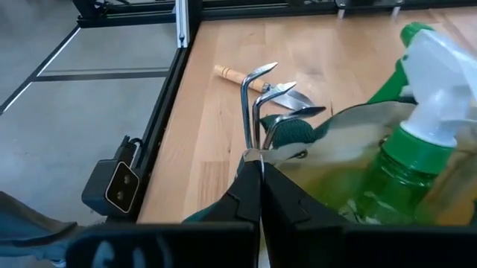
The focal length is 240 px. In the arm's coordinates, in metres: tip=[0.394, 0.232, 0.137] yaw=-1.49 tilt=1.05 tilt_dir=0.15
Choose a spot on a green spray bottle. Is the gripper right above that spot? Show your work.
Green spray bottle: at (437, 67)
Where the gripper would land: (267, 257)
Gap right in the picture ≈ 0.121 m
Gap up in the picture ≈ 0.080 m
Picture right, in the arm's axes = (cos(yaw), sin(yaw)) = (cos(-1.49), sin(-1.49)) = (0.081, -0.997)
Picture up, in the arm's axes = (-sin(yaw), cos(yaw)) = (0.997, 0.081)
Move = gap right × picture right + gap up × picture up = 0.121 × (0.081, -0.997) + 0.080 × (0.997, 0.081) = (0.090, -0.114) m
New position = tip + move = (0.394, 0.232) + (0.090, -0.114) = (0.484, 0.118) m
Length of the move = √(0.090² + (-0.114)²) = 0.145 m
Lined up (within 0.02 m)? 0.145 ≥ 0.02, so no
